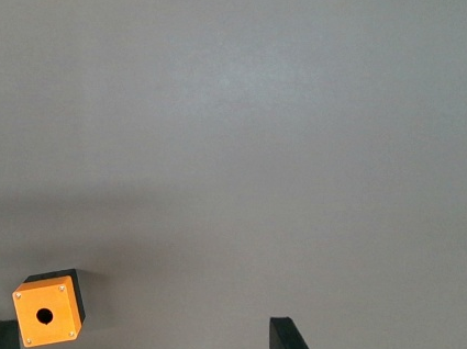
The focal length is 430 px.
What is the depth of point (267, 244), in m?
0.610
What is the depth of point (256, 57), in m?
0.581
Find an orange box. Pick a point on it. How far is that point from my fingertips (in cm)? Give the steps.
Where the fingertips would meet: at (144, 325), depth: about 16.4 cm
Orange box: at (49, 308), depth: about 55.4 cm
Ahead = object depth - fingertip depth = 55.4 - 16.4 = 39.0 cm
Right of the fingertips: about -15.0 cm
Down from the fingertips: about 12.1 cm
Total distance = sqrt(ahead^2 + right^2 + down^2) = sqrt(39.0^2 + (-15.0)^2 + 12.1^2) = 43.5 cm
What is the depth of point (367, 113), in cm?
59.0
